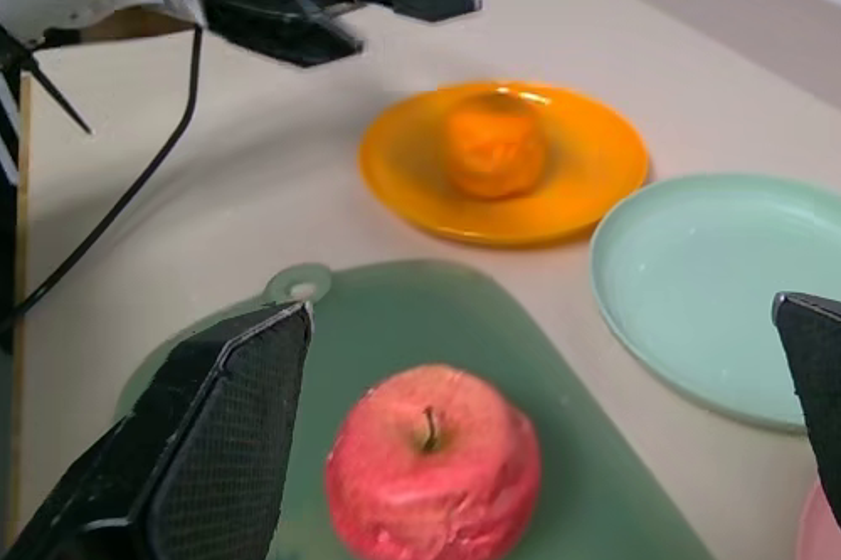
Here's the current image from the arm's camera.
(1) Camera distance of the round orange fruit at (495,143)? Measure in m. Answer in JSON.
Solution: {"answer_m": 0.412}
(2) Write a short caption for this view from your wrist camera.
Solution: Fruit, plates and a cutting board
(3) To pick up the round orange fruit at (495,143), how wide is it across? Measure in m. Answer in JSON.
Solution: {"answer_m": 0.073}
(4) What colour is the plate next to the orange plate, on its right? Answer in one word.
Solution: Teal
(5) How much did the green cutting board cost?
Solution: Can't tell from the photo
